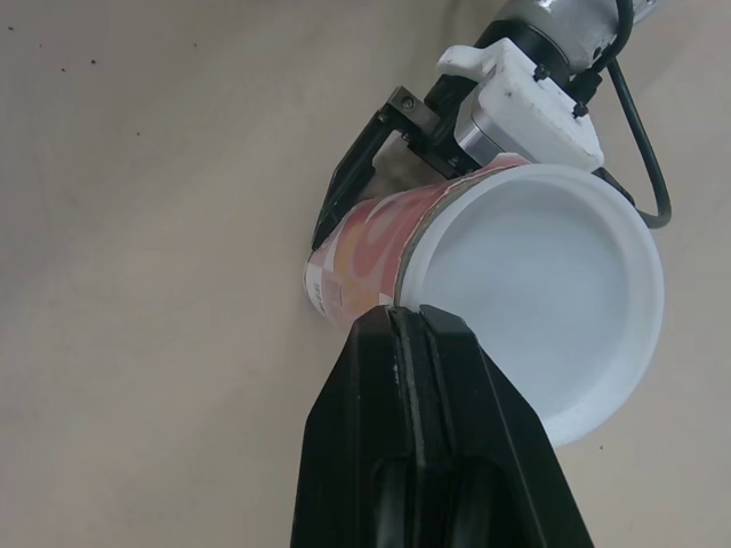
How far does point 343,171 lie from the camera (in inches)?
8.13

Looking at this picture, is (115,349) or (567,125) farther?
(115,349)

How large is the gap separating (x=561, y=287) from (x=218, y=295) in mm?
163

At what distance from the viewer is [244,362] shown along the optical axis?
23.0 cm

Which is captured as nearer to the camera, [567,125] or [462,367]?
[462,367]

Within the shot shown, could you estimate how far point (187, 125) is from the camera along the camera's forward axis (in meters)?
0.213

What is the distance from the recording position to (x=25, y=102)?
0.196 meters

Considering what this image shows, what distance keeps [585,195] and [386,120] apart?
10.8 centimetres

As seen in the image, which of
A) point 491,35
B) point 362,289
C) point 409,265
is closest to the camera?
point 409,265

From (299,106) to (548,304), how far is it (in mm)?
164

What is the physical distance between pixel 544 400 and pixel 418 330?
62mm

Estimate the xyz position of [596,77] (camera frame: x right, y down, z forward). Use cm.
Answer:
(10.6, -9.1, 20.2)

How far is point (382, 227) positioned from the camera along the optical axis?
0.130 meters

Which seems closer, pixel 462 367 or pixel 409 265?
pixel 462 367

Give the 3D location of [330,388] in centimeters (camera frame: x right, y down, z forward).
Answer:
(-0.5, 1.7, 6.9)

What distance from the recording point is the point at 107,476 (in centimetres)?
21.8

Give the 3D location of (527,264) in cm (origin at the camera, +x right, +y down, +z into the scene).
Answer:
(4.3, -0.3, 11.9)

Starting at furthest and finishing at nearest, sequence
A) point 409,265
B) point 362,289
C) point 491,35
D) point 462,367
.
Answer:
point 491,35 > point 362,289 > point 409,265 > point 462,367

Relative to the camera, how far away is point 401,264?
3.94 inches

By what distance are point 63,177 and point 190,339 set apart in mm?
93

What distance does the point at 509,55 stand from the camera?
156 mm

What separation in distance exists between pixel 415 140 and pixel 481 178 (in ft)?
0.326

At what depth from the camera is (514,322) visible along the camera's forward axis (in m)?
0.121
